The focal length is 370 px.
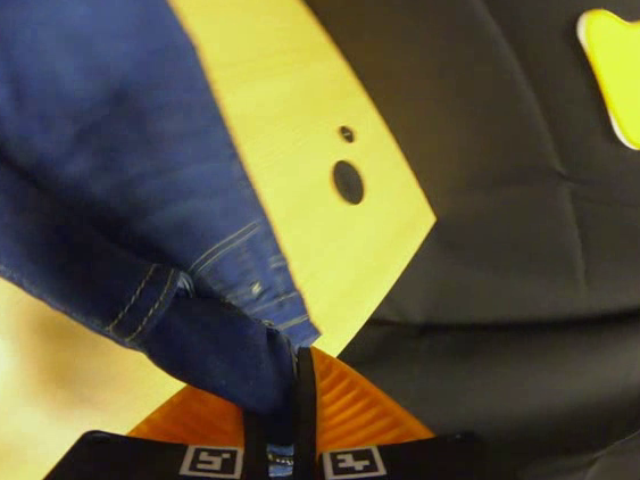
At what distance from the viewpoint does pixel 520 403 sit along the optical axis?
49.4 cm

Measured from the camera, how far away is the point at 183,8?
0.28m

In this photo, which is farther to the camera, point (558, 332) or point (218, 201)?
point (558, 332)

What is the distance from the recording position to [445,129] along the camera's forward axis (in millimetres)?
388

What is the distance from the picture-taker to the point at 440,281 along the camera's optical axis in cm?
58.3

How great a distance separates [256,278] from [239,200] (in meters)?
0.07

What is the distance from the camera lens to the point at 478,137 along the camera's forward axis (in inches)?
14.57

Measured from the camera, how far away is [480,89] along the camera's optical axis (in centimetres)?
32.7

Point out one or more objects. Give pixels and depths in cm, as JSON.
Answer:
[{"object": "jeans", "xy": [36, 89], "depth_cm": 17.7}]

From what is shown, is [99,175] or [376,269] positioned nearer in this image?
[99,175]

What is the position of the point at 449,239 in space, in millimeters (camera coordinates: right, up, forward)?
(189, -4, 509)

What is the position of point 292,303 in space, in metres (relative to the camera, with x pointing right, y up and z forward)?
(-0.023, -0.064, 0.319)

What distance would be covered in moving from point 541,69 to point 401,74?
6.41 inches

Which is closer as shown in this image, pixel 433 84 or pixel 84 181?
pixel 84 181

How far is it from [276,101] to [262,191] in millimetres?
117

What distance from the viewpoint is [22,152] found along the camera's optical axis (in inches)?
6.81

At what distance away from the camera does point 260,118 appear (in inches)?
13.04

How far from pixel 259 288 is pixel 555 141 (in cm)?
33.7
